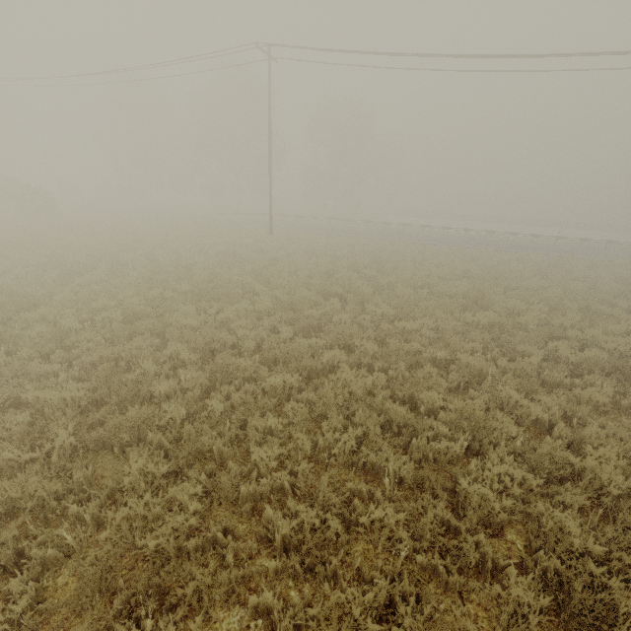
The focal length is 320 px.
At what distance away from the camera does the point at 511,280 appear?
15.1m

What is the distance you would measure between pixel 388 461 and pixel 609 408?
5.00m

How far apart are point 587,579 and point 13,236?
1096 inches

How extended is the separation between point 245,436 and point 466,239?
2939 centimetres

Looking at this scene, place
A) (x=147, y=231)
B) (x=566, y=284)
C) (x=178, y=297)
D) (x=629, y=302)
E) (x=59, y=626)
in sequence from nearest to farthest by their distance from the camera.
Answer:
(x=59, y=626) → (x=178, y=297) → (x=629, y=302) → (x=566, y=284) → (x=147, y=231)

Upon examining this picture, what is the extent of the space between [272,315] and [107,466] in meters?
6.25

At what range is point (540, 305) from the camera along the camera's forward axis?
37.4 ft

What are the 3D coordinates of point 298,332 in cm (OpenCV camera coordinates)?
(-49, 49, 890)

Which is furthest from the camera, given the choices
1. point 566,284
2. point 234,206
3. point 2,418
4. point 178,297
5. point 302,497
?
point 234,206

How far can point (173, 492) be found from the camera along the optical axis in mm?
3850

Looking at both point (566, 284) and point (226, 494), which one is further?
point (566, 284)

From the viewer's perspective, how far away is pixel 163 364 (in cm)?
702

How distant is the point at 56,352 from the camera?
283 inches

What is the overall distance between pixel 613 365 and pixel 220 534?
9.46 metres

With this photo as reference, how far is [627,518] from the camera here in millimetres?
3854

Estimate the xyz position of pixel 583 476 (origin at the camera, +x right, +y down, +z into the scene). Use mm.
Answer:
(4295, 2587, 5062)

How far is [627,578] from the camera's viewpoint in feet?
10.9

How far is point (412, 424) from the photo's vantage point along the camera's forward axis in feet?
18.0

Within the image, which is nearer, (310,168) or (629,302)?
(629,302)

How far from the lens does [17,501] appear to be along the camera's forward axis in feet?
12.9

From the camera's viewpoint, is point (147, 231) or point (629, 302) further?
point (147, 231)

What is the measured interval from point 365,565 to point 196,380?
4338 mm
